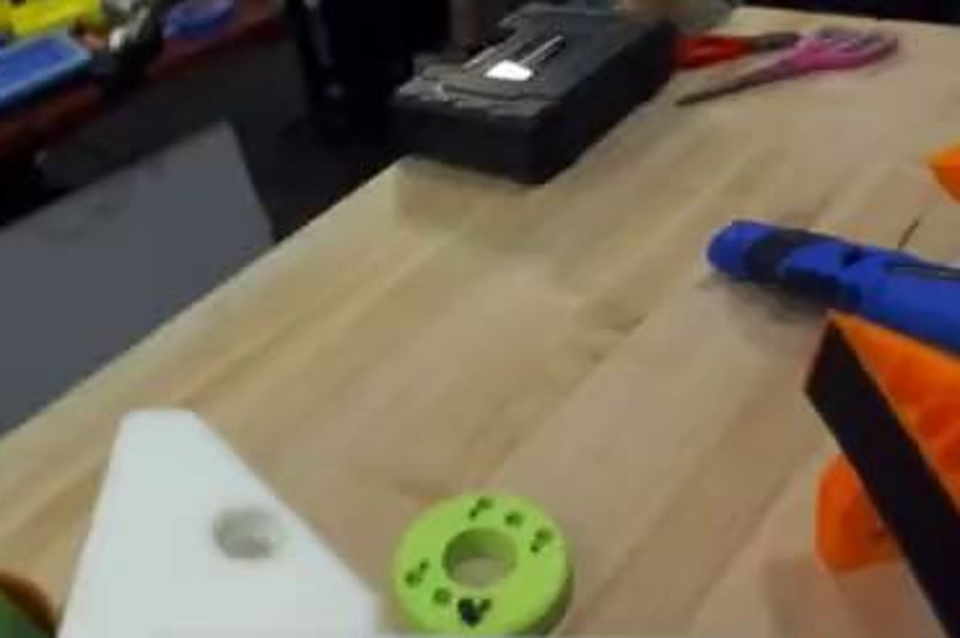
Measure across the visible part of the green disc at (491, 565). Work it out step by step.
Actual span ≈ 8.8 cm
Edges: (393, 565), (569, 565)
Apparent span = 569 − 393 = 176 px
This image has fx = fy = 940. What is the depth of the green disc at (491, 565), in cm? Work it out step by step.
Distance = focal length × actual span ÷ apparent span = 940 × 8.8 ÷ 176 = 47.0 cm
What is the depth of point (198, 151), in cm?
167.1
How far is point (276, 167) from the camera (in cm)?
282.6
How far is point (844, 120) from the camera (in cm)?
77.3
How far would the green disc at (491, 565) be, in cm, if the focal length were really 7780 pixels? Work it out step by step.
Distance = focal length × actual span ÷ apparent span = 7780 × 8.8 ÷ 176 = 389.0 cm
